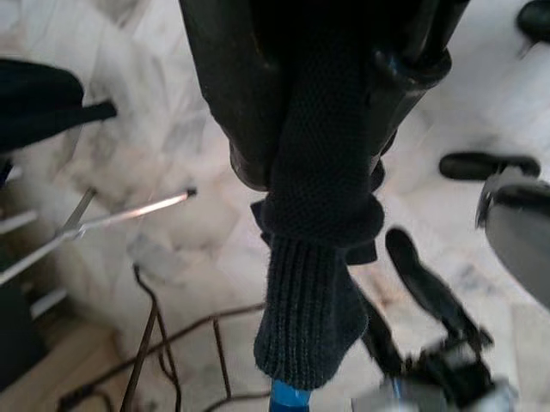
distance from camera to the point at (75, 42)? Reply in plain English.
I'd say 996 millimetres.
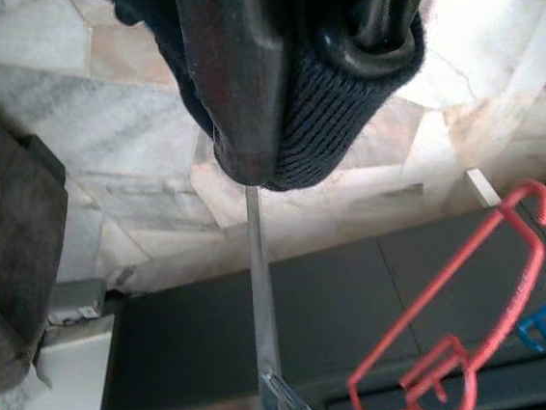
distance from camera to the point at (88, 186)? Reply in plain English.
I'd say 1027 millimetres.
